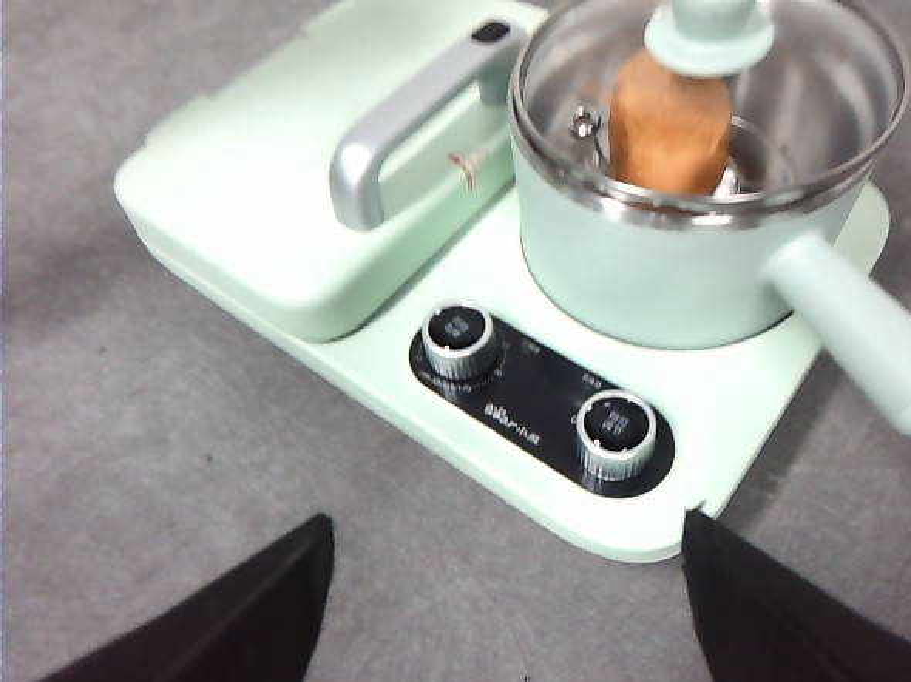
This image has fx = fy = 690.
Q: State the distance between the gripper fingertips and the pot near (678,263). Answer in cm. Tell me briefly.
A: I estimate 18.3 cm.
Q: How big is the gap between the gripper tips and the lid near (712,94)? Answer in cm. Tell me briefly.
A: Approximately 23.7 cm.
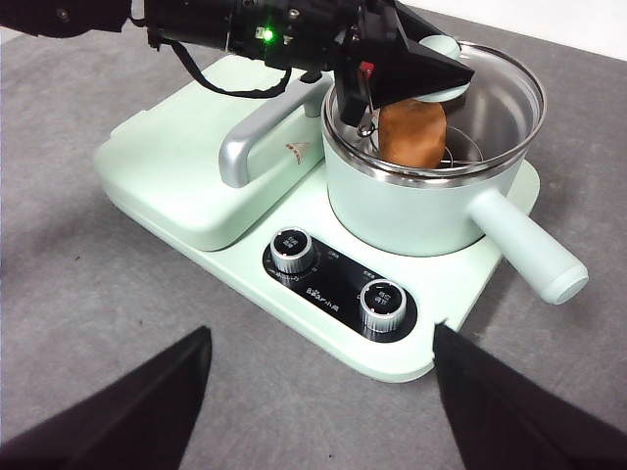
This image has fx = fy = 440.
Q: State the distance between the gripper fingertips and the orange-brown potato. Answer in cm. Tell me briefly.
A: I estimate 24.3 cm.
